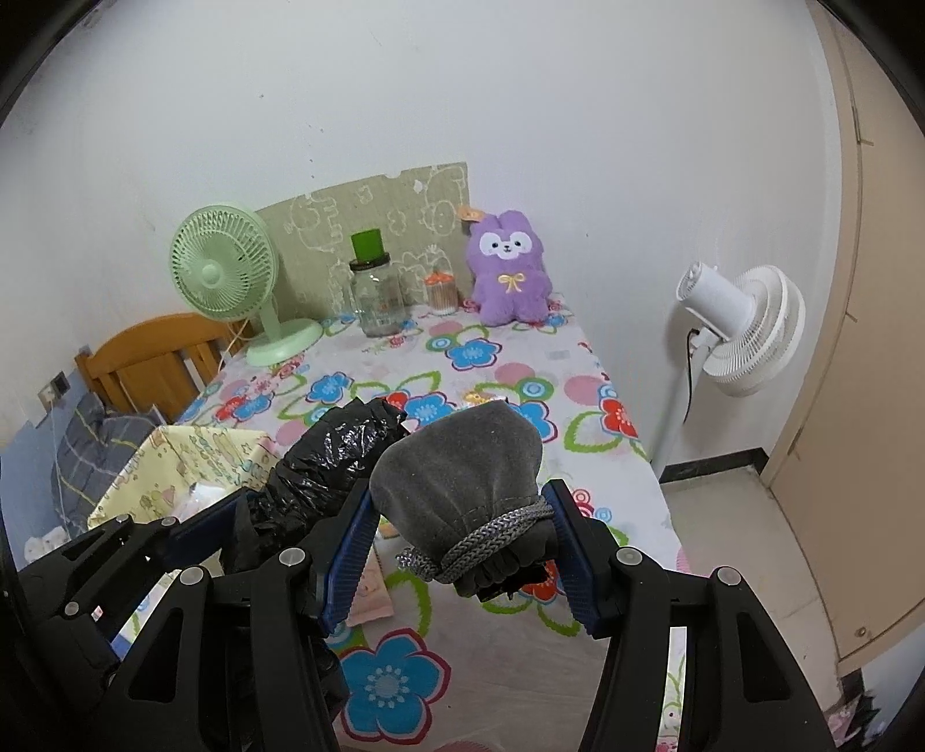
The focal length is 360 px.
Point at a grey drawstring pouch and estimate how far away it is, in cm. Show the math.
Position in the image: (454, 486)
Edge pixels: (399, 532), (537, 473)
Apparent size = √((537 − 399)² + (532 − 473)²) = 150 px
Actual size ≈ 4.4 cm
Distance from the camera = focal length × actual size / apparent size = 360 × 4.4 / 150 = 10.6 cm
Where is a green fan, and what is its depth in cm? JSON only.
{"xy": [223, 254], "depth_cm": 44.1}
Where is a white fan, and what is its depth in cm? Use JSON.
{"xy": [753, 317], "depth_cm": 49.3}
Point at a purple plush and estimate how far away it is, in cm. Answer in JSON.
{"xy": [506, 249], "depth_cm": 57.0}
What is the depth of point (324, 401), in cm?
48.0
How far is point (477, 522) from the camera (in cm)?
9.4
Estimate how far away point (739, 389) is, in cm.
53.0
